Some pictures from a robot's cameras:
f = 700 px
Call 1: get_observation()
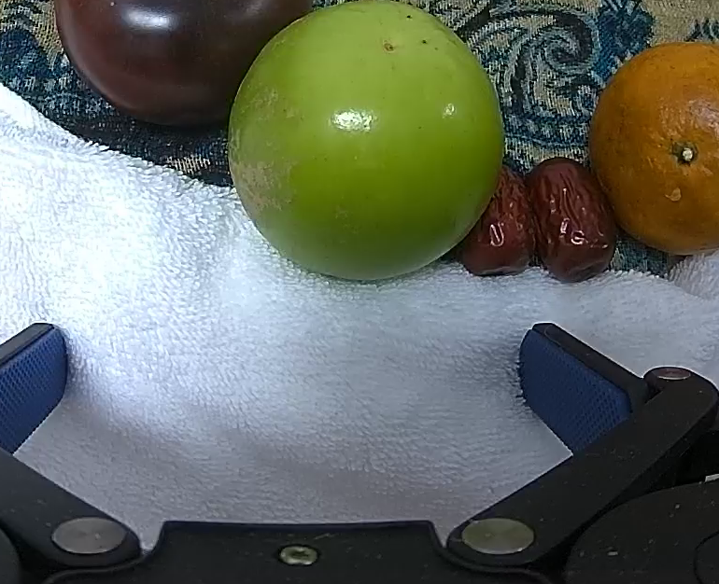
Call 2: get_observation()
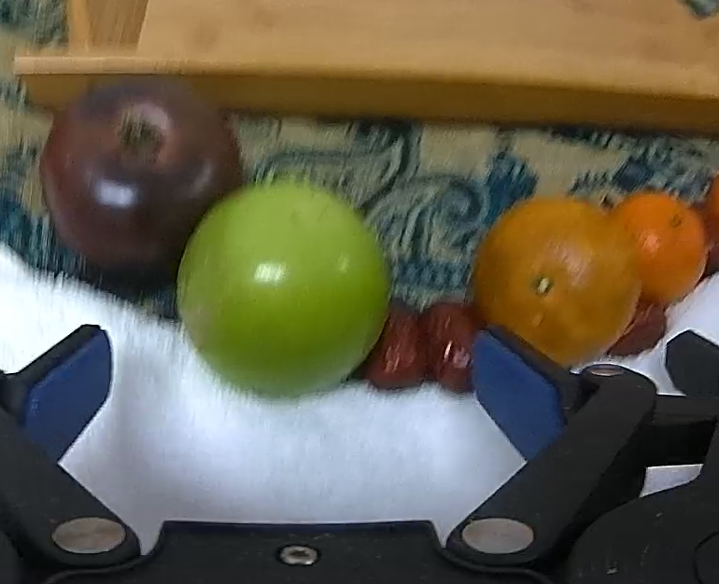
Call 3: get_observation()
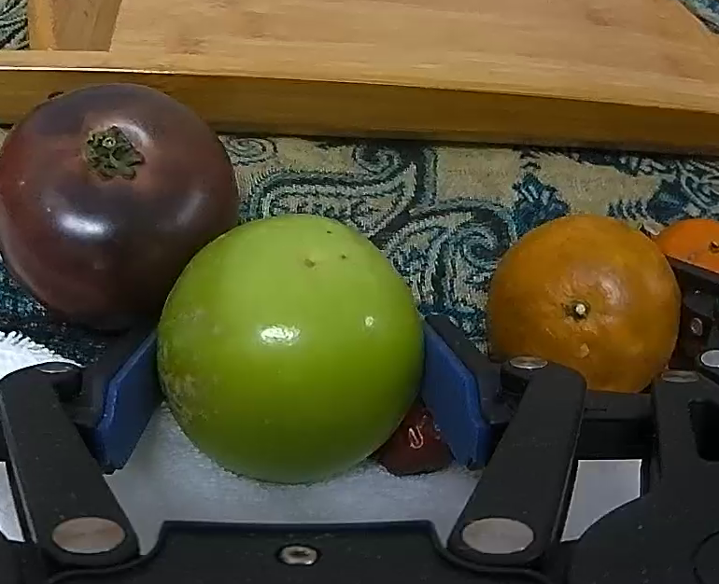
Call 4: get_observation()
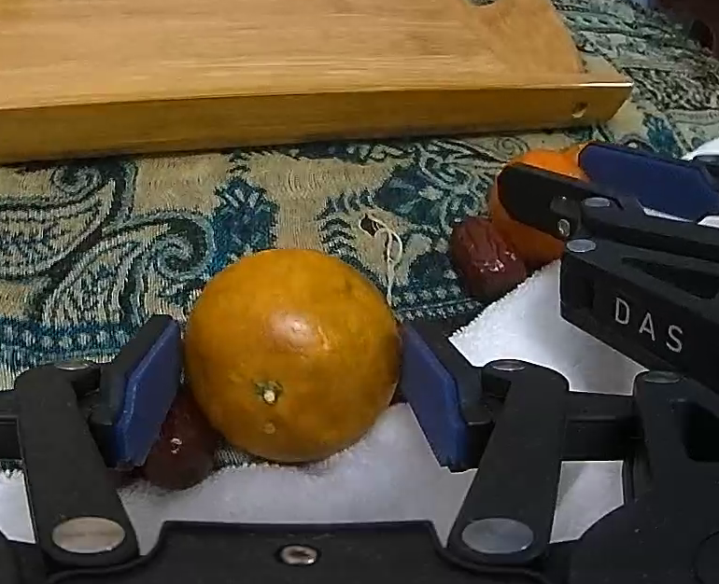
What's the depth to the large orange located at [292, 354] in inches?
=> 5
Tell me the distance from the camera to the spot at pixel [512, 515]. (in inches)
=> 3
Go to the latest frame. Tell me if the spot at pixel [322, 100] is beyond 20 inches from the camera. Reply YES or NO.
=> NO
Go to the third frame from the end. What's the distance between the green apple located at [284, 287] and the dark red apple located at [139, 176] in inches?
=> 2
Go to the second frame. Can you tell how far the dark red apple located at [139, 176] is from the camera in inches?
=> 8
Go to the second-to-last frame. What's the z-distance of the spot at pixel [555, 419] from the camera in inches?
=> 4
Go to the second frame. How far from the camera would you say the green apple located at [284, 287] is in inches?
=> 7
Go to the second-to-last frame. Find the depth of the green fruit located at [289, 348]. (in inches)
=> 5
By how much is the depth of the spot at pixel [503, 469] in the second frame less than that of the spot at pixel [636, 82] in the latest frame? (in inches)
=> 7
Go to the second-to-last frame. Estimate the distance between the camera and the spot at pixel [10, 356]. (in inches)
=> 6
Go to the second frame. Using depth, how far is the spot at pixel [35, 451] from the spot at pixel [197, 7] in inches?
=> 11
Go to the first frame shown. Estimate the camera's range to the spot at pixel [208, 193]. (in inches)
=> 6
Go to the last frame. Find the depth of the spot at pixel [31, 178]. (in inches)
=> 8
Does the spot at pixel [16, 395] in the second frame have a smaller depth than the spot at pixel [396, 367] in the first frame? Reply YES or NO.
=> YES
